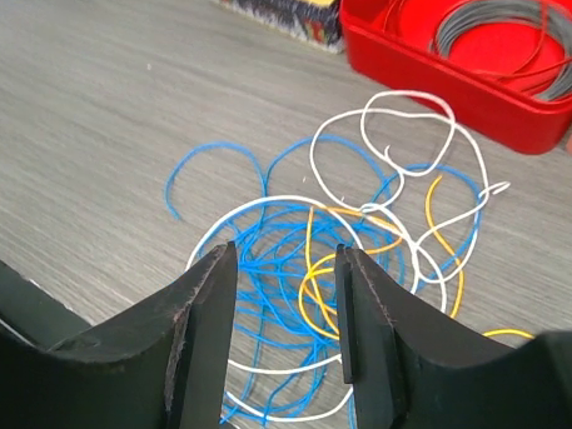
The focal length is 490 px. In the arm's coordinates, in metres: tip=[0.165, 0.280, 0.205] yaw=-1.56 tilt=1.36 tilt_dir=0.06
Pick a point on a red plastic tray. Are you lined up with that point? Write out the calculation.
Red plastic tray: at (459, 91)
Spot straight below the gripper: (363, 364)
Error right in the picture ≈ 0.082 m
Error up in the picture ≈ 0.171 m
Picture right, in the arm's axes = (cos(yaw), sin(yaw)) = (cos(-1.56), sin(-1.56)) = (0.011, -1.000)
Picture up, in the arm's axes = (-sin(yaw), cos(yaw)) = (1.000, 0.011)
Move = error right × picture right + error up × picture up = 0.082 × (0.011, -1.000) + 0.171 × (1.000, 0.011) = (0.172, -0.080) m
New position = tip + move = (0.165, 0.280) + (0.172, -0.080) = (0.337, 0.200) m
Length of the move = √(0.172² + (-0.080)²) = 0.190 m
Lined up (within 0.02 m)? 0.190 ≥ 0.02, so no
